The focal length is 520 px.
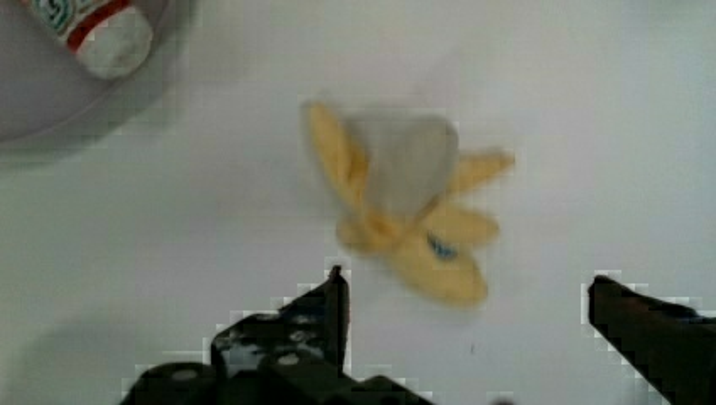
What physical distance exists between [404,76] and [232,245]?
14.2 centimetres

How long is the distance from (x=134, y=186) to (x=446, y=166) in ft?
0.602

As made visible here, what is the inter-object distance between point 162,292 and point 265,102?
0.126m

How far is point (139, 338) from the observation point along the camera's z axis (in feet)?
0.967

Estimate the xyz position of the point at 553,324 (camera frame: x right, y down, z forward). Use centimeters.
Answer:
(10.2, 7.0, 28.6)

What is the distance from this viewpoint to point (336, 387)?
0.281ft

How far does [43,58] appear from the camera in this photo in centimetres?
29.7

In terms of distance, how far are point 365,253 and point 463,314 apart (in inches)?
2.56

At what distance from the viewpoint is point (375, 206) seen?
29.4cm

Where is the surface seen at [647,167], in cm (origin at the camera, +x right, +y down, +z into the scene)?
(15.8, -1.7, 29.3)

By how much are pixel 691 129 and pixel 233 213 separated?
0.265 m

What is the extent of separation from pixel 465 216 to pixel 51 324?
0.246 metres

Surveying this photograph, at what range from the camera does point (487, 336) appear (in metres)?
0.289

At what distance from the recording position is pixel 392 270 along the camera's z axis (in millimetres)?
303

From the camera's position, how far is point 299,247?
0.979 feet

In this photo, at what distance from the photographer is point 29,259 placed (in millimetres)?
306

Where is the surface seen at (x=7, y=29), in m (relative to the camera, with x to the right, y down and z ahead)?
(-0.201, -0.095, 0.291)

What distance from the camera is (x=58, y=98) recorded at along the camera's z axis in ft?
0.992
